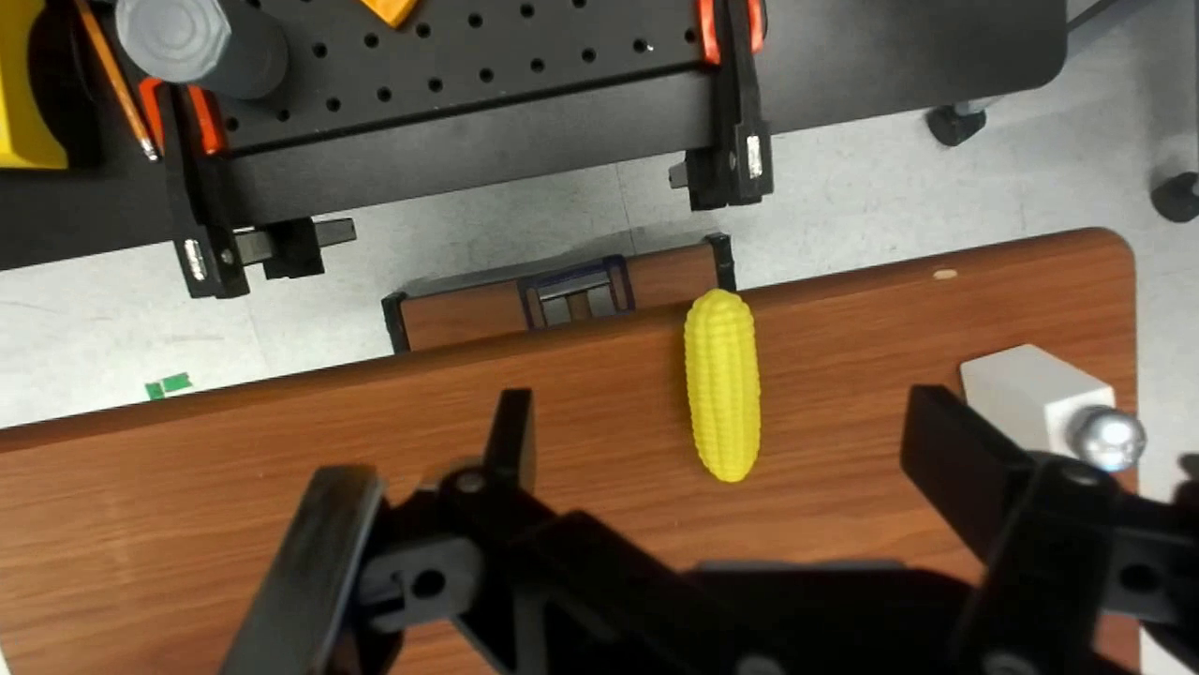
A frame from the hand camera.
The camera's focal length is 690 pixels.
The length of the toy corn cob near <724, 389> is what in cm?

9.3

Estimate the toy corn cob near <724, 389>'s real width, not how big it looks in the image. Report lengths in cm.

3.3

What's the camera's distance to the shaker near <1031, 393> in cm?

29.4

